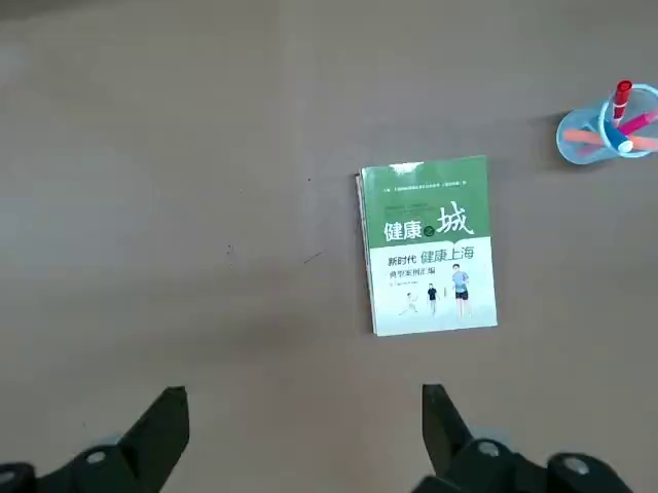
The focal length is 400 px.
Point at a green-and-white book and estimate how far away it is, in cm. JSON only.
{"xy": [424, 210], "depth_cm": 55.3}
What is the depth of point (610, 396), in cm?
61.9
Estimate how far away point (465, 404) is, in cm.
61.7
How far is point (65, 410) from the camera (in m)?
0.614
